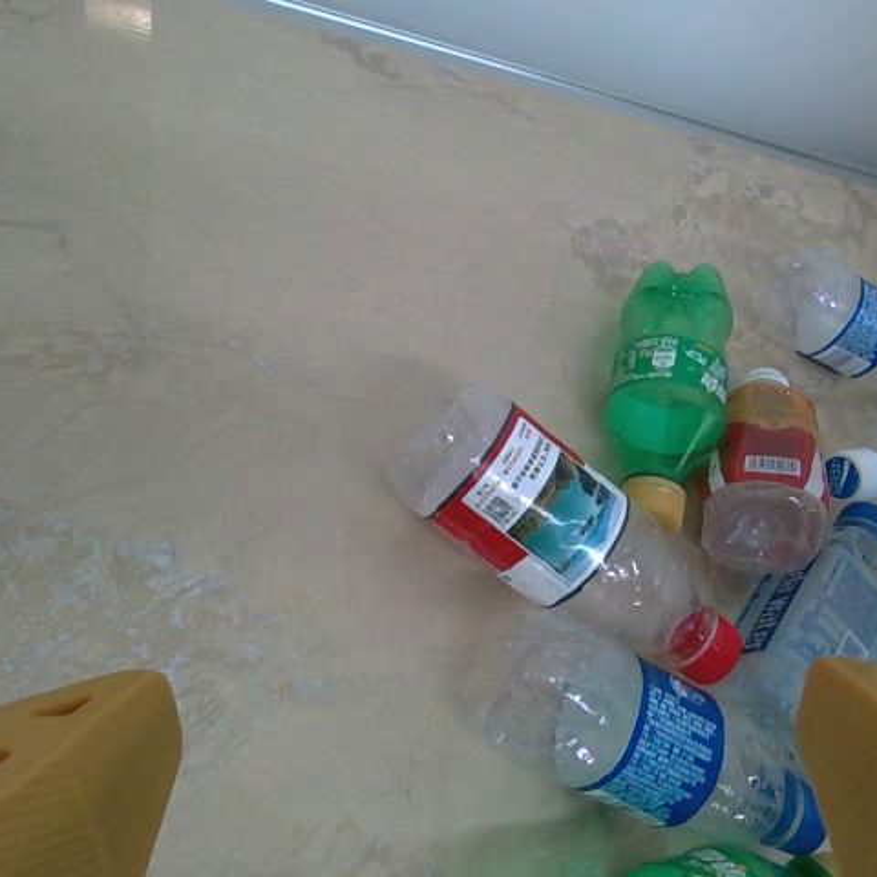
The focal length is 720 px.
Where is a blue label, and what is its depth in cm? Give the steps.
Position in the image: (662, 777)
Edge pixels: (636, 811), (695, 687)
Size in the image = √((695 − 636)² + (811 − 687)²) = 137 px
True size ≈ 5.2 cm
Depth = focal length × true size / size in the image = 720 × 5.2 / 137 = 27.3 cm
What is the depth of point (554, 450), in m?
0.290
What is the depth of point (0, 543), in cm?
25.7
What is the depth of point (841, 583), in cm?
33.9
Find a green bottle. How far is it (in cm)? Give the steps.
Position in the image: (667, 391)
Edge pixels: (608, 391), (725, 399)
Size in the image = √((725 − 608)² + (399 − 391)²) = 117 px
True size ≈ 5.8 cm
Depth = focal length × true size / size in the image = 720 × 5.8 / 117 = 35.7 cm
